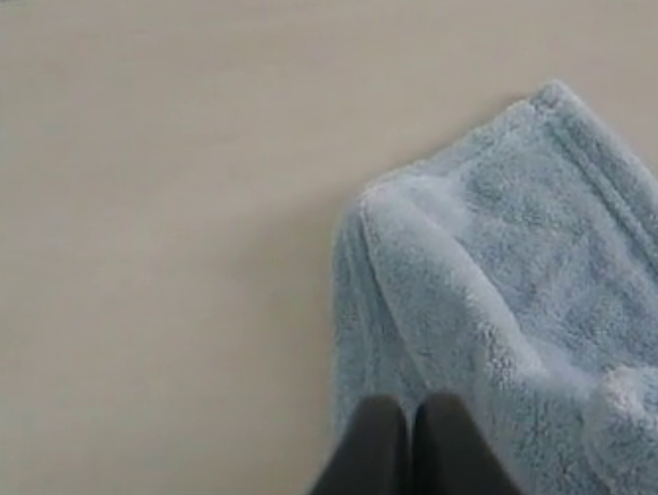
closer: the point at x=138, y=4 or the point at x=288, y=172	point at x=288, y=172
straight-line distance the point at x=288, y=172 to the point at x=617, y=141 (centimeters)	18.0
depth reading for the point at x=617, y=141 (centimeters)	44.1
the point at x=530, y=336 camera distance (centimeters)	40.6
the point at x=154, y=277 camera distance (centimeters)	52.0
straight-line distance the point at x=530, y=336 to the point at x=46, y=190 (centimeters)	32.6
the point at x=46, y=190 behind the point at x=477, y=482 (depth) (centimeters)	50.5
